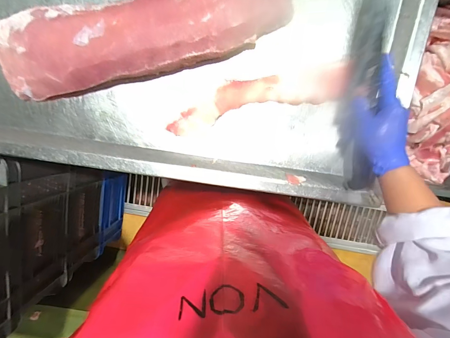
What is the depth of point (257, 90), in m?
0.485
